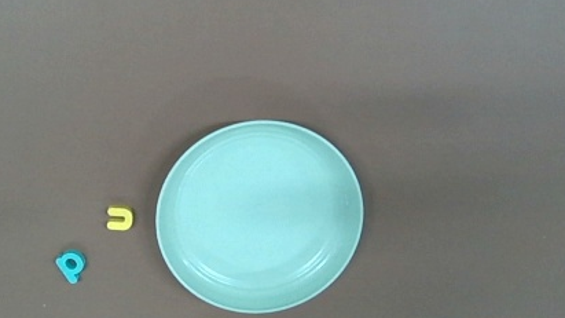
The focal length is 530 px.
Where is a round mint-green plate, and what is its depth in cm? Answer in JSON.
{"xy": [260, 205], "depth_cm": 52.5}
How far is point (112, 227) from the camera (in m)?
0.518
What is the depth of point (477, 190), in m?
0.535
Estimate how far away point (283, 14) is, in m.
0.476
